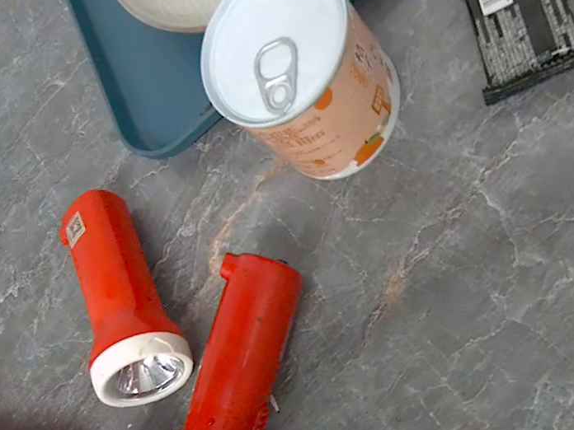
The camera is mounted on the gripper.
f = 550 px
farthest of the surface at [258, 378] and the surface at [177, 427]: surface at [177, 427]
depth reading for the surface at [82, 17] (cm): 43
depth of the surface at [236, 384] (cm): 27
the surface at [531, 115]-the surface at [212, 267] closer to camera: surface at [531, 115]
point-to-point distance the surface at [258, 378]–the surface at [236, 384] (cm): 1
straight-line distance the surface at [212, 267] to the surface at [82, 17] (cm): 20
